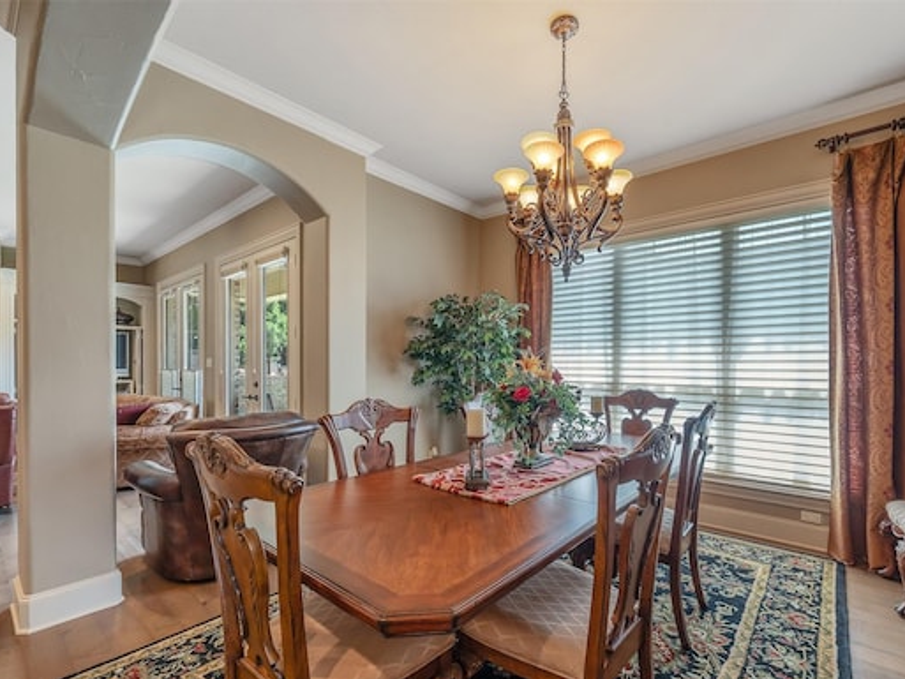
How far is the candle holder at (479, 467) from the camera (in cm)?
185.8
